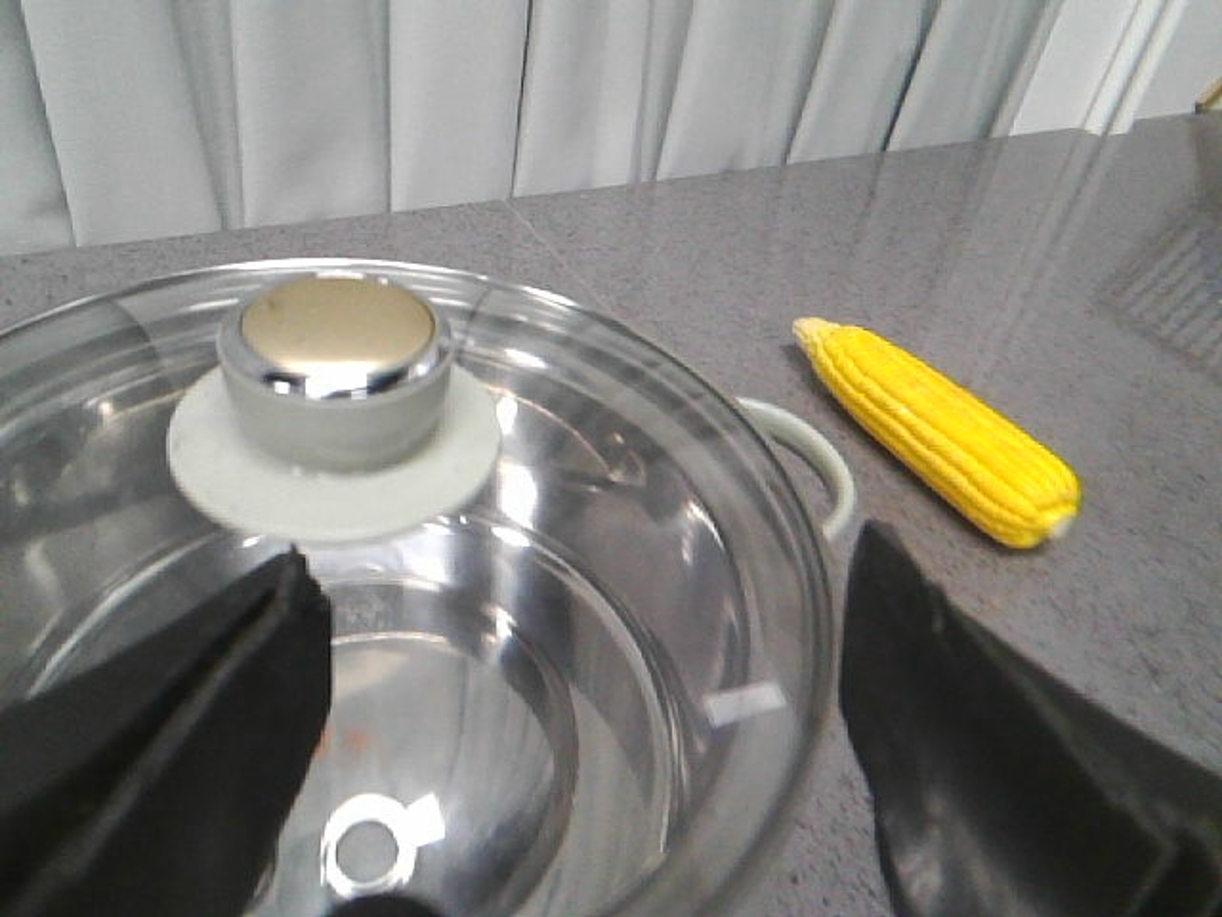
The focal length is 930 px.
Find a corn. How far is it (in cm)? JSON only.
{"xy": [1020, 495], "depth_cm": 43.4}
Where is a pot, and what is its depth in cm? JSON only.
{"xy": [583, 660], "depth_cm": 31.7}
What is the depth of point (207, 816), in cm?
8.2
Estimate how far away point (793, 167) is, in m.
0.808
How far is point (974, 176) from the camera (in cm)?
84.3
